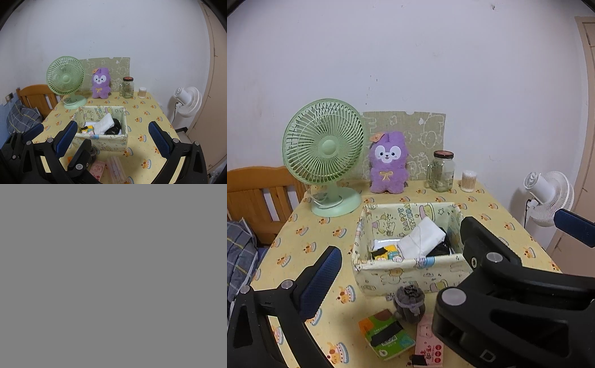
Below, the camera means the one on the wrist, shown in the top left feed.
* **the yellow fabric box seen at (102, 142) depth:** 0.24 m
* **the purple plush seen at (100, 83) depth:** 0.59 m
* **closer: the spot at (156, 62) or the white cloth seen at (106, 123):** the white cloth seen at (106, 123)
